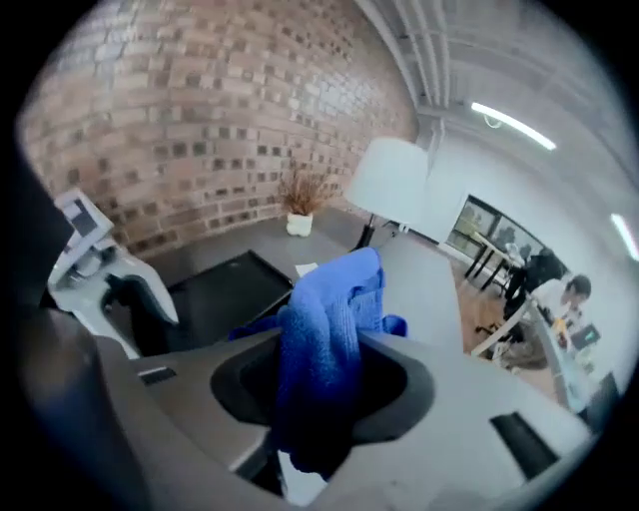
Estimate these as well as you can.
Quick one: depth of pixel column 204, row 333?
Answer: That's 156 millimeters.
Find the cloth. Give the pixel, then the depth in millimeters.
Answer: column 325, row 319, 79 millimeters
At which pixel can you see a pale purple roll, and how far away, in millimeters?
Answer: I can't tell, because I don't see any pale purple roll.
